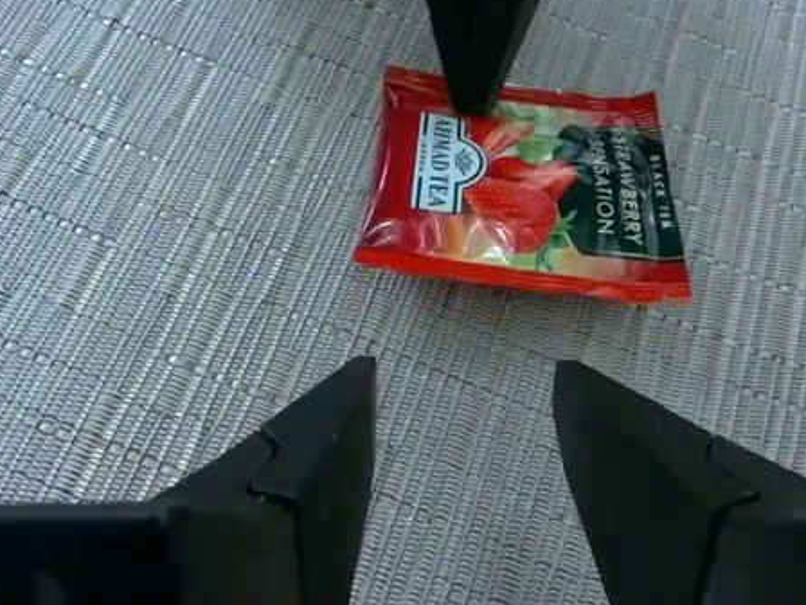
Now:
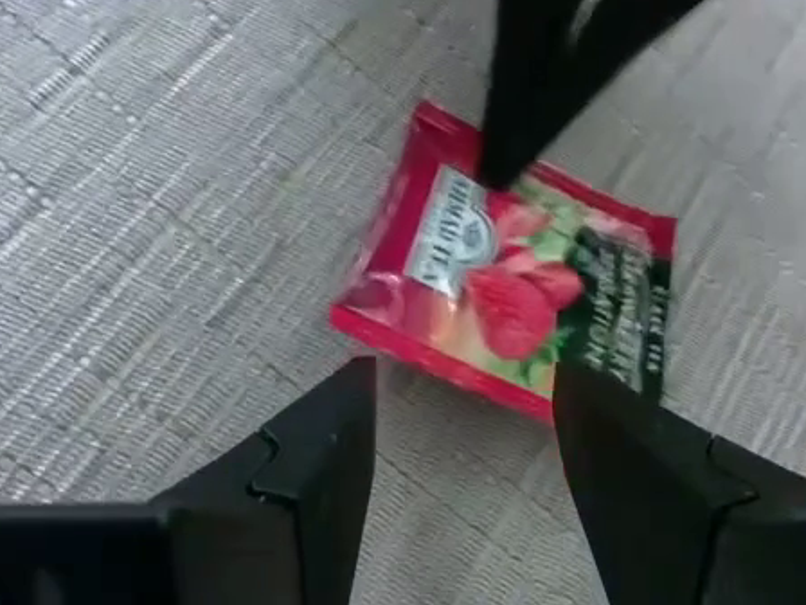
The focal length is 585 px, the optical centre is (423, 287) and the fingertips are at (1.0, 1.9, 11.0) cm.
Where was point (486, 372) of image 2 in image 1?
[509, 268]
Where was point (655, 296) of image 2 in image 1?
[653, 164]
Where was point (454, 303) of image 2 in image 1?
[462, 219]
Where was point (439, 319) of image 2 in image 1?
[453, 235]
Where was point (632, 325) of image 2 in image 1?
[635, 194]
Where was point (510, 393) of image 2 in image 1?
[539, 279]
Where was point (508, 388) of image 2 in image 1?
[536, 274]
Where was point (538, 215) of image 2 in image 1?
[520, 128]
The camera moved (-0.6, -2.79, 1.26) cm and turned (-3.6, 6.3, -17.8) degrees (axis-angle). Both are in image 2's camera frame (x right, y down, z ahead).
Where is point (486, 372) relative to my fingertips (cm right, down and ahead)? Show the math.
Match in image 1: (509, 268)
Lens distortion: small
Corrected for the turn = (509, 268) rotated by (3.6, -6.3, 17.8) degrees = (453, 249)
Parallax in y = 249 − 372 = -123 px
Pixels from centre = 249 − 287 = -38 px
Depth = (focal length × move down − pixels from centre × move ahead) / parallax = (585 × (-2.79) − (-38) × 1.26) / (-123) = (-1632.15 − (-47.88)) / (-123) = -1584.27 / (-123) = 12.9 cm
Right of the camera = (x − centre x) × depth / focal length = (486 − 423) × 12.9 / 585 = 1.4 cm
Down from the camera = (y − centre y) × depth / focal length = (372 − 287) × 12.9 / 585 = 1.9 cm
Offset = (right, down, depth) − fingertips = (1.4, 1.9, 12.9) − (1.0, 1.9, 11.0) = (0.4, 0.0, 1.9) cm
Between the fingers? no
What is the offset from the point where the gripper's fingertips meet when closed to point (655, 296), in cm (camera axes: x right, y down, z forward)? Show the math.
Match in image 1: (653, 164)
Lens distortion: small
Corrected for the turn = (653, 164) rotated by (3.6, -6.3, 17.8) degrees = (616, 196)
Parallax in y = 196 − 296 = -100 px
Pixels from centre = 196 − 287 = -91 px
Depth = (focal length × move down − pixels from centre × move ahead) / parallax = (585 × (-2.79) − (-91) × 1.26) / (-100) = (-1632.15 − (-114.66)) / (-100) = -1517.49 / (-100) = 15.2 cm
Right of the camera = (x − centre x) × depth / focal length = (655 − 423) × 15.2 / 585 = 6.0 cm
Down from the camera = (y − centre y) × depth / focal length = (296 − 287) × 15.2 / 585 = 0.2 cm
Offset = (right, down, depth) − fingertips = (6.0, 0.2, 15.2) − (1.0, 1.9, 11.0) = (5.0, -1.7, 4.2) cm
Between the fingers? no
